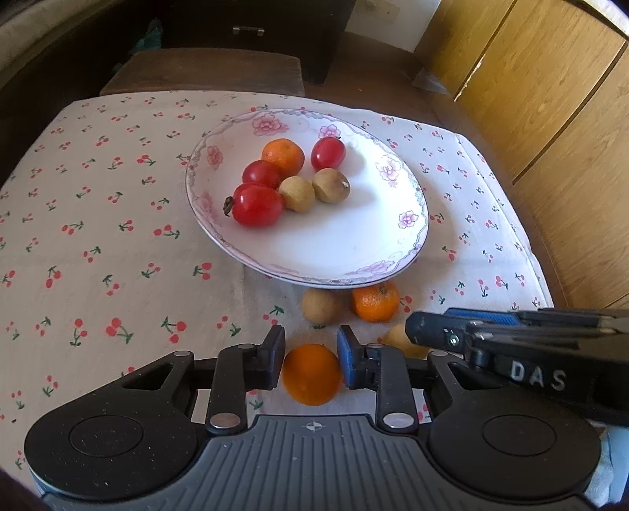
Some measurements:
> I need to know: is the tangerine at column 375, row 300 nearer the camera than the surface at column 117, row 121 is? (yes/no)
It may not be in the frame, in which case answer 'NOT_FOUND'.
Yes.
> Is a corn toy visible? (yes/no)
No.
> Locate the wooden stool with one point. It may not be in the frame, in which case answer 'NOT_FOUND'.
column 205, row 72
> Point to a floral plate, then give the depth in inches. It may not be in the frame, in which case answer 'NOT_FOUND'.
column 354, row 239, 8.6 inches
